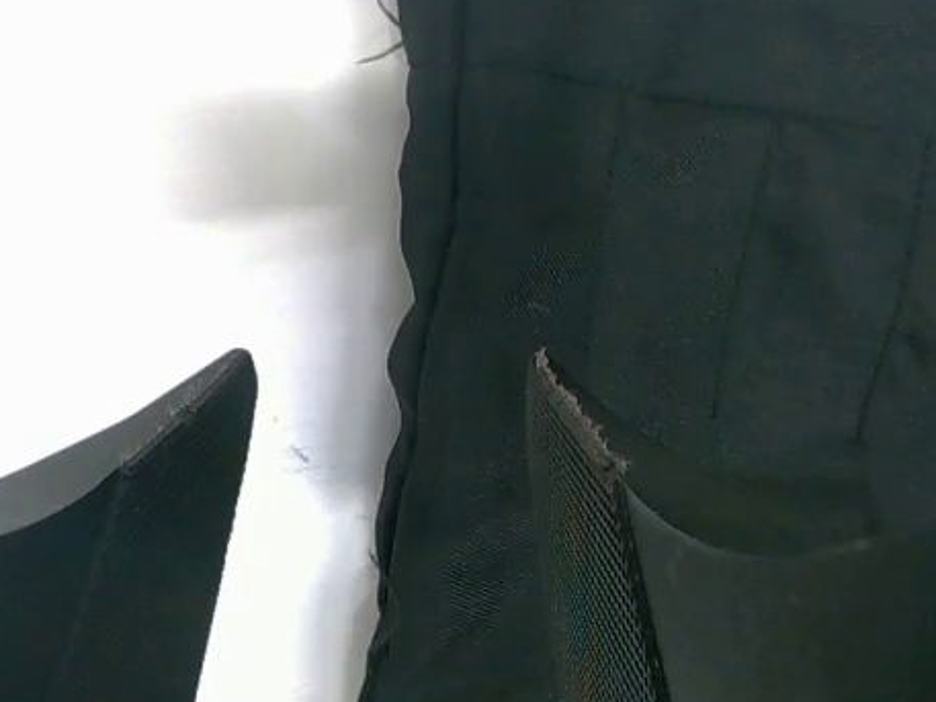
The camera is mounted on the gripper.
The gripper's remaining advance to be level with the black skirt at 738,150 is 7.0 cm.
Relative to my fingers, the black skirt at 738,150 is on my right.
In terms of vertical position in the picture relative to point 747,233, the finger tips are further down.
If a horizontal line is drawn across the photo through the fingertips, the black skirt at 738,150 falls above it.
